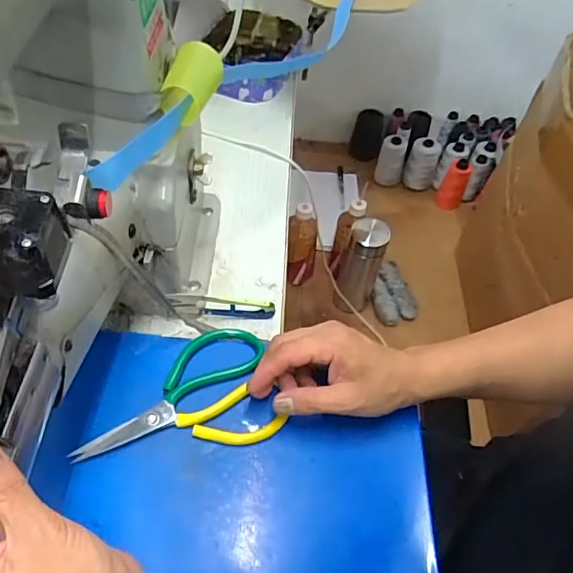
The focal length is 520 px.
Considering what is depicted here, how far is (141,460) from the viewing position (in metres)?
0.426

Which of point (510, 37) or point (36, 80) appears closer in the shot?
point (36, 80)

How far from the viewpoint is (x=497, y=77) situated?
4.241 feet

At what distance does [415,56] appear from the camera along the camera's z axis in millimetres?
1206

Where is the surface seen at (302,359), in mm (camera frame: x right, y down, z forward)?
(12, 62, 424)

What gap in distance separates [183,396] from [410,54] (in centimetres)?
101.2

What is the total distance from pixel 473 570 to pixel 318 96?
3.568 ft

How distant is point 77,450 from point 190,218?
11.93 inches

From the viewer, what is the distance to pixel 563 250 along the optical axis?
0.712 metres

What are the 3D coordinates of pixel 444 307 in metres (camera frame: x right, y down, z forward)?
(0.322, 0.051, 1.106)

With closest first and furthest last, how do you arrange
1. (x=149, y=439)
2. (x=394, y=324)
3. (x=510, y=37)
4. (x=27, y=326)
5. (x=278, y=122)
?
(x=27, y=326) → (x=149, y=439) → (x=278, y=122) → (x=394, y=324) → (x=510, y=37)

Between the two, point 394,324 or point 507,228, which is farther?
point 394,324

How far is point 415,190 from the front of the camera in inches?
53.16

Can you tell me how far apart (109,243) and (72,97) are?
11.3 cm

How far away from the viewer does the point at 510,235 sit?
0.860 metres

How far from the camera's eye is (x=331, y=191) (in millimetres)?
1309

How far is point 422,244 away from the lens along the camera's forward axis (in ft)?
4.059

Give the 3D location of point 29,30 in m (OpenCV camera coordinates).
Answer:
(-0.173, -0.169, 0.353)

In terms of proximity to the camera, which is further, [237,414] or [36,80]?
[237,414]

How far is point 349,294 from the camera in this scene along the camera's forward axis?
3.400ft

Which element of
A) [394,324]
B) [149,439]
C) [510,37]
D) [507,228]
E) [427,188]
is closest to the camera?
[149,439]

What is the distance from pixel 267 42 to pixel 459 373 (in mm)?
687

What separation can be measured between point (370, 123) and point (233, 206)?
813 mm
